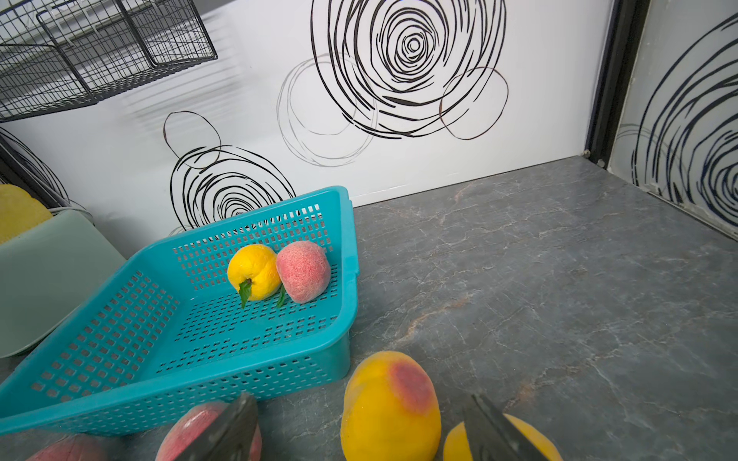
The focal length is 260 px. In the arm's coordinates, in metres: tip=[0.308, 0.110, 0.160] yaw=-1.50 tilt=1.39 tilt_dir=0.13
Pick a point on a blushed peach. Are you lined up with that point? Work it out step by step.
Blushed peach: at (393, 423)
Spot straight below the gripper: below the image
Gap right in the image ≈ -0.011 m
Gap up in the image ≈ 0.017 m
Image right, in the arm's axes = (cos(yaw), sin(yaw)) = (cos(-1.50), sin(-1.50)) = (0.071, -0.997)
Image up, in the arm's axes = (-sin(yaw), cos(yaw)) = (0.997, 0.071)
Move = gap right × image right + gap up × image up = -0.011 × (0.071, -0.997) + 0.017 × (0.997, 0.071) = (0.016, 0.012) m
Goal = tip + move = (0.308, 0.110) + (0.016, 0.012) = (0.324, 0.122) m
Distance to move = √(0.016² + 0.012²) = 0.02000 m
Lined up (within 0.02 m)? 0.02000 ≥ 0.02, so no
